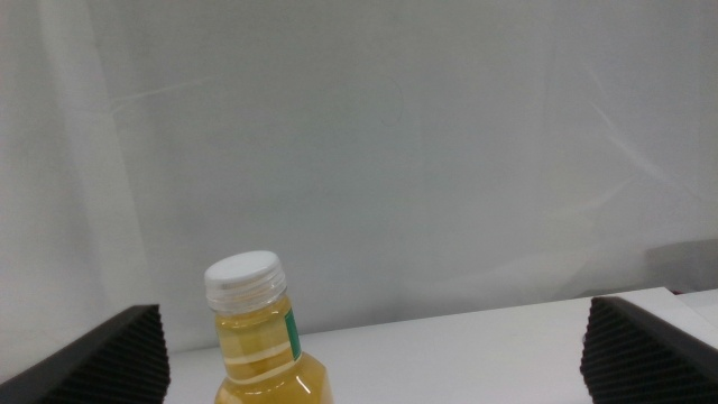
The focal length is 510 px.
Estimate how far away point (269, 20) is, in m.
0.510
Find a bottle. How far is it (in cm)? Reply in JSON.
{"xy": [275, 374], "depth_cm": 24.9}
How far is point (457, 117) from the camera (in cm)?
54.2
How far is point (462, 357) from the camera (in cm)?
50.5
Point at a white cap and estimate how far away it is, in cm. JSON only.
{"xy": [245, 282], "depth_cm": 23.8}
